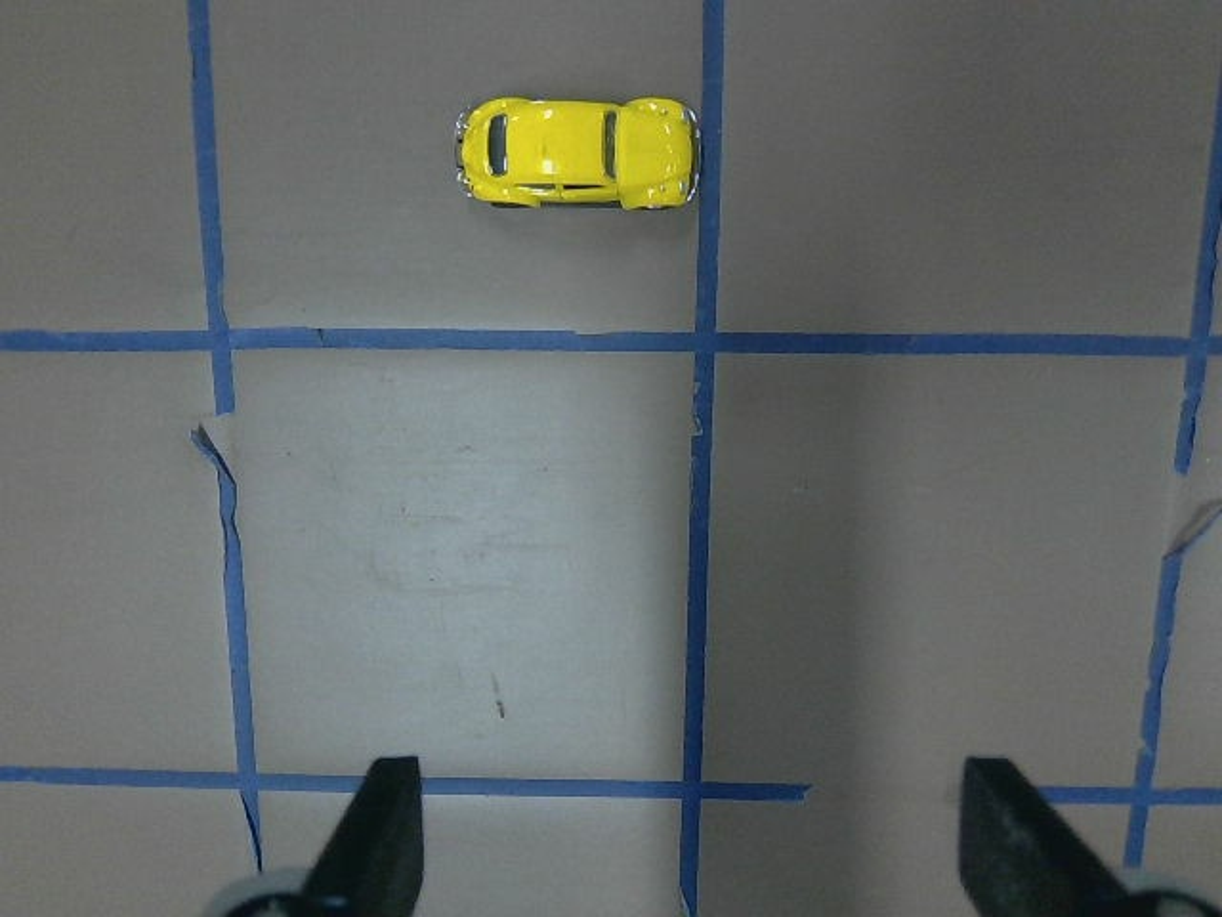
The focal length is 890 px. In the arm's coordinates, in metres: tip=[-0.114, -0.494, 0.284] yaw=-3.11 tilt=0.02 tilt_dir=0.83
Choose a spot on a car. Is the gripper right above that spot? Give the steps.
Car: pixel (575, 153)
Spot straight below the gripper: (652, 501)
Offset right in the picture ~ -0.033 m
Offset up in the picture ~ 0.164 m
Picture right, in the arm's axes = (cos(yaw), sin(yaw)) = (cos(-3.11), sin(-3.11)) = (-1.000, -0.032)
Picture up, in the arm's axes = (-sin(yaw), cos(yaw)) = (0.032, -1.000)
Move = offset right * picture right + offset up * picture up = -0.033 * (-1.000, -0.032) + 0.164 * (0.032, -1.000) = (0.038, -0.163) m
Goal = tip + move = (-0.114, -0.494) + (0.038, -0.163) = (-0.076, -0.657) m
Distance to move = sqrt(0.038**2 + (-0.163)**2) = 0.167 m
Lined up (within 0.02 m)? 0.167 >= 0.02, so no
